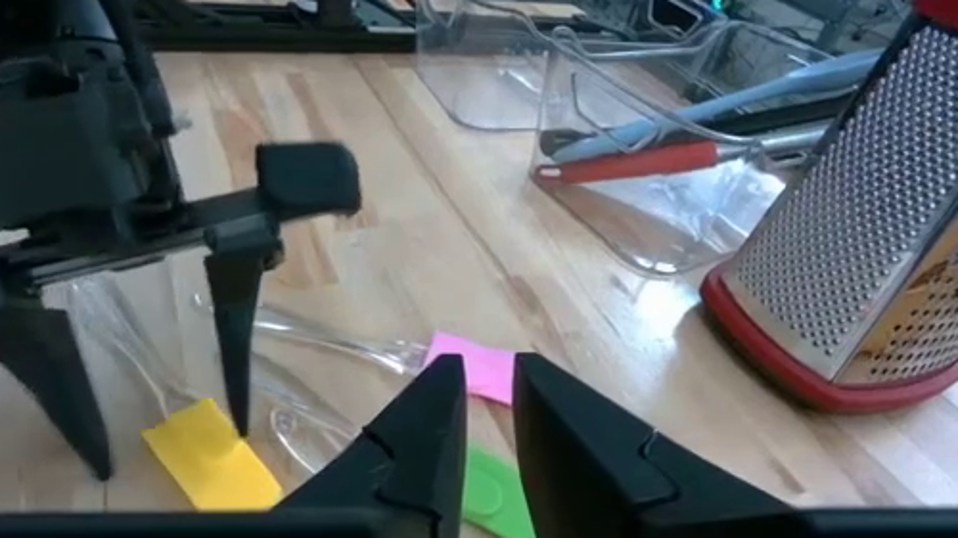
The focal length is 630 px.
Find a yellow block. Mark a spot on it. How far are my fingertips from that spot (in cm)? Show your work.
Where the fingertips would meet: at (504, 387), depth ≈ 10.9 cm
Yellow block: at (211, 456), depth ≈ 25.8 cm
Forward = object depth - fingertip depth = 25.8 - 10.9 = 14.9 cm
Right of the fingertips ≈ -10.7 cm
Down from the fingertips ≈ 5.4 cm
Distance = √(forward² + right² + down²) = √(14.9² + (-10.7)² + 5.4²) = 19.1 cm
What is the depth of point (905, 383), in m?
0.335
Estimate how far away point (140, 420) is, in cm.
26.7
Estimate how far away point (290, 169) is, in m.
0.236
